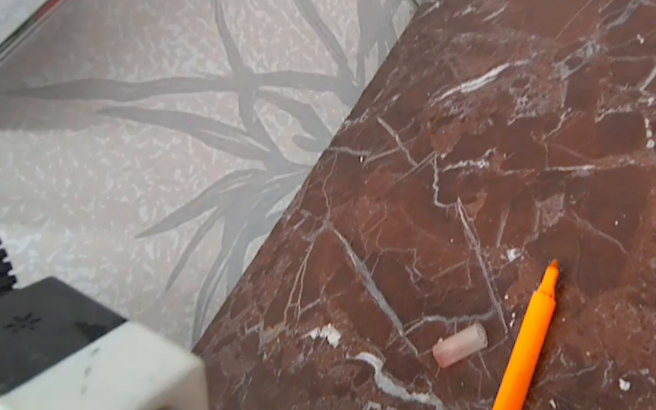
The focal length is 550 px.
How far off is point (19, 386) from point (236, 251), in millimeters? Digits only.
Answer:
661
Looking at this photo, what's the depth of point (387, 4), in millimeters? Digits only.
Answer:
833
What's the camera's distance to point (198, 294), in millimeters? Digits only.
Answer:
748
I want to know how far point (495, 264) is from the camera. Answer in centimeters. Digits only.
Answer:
40.4
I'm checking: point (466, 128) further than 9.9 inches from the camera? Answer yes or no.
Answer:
yes
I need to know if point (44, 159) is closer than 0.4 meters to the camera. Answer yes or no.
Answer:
no
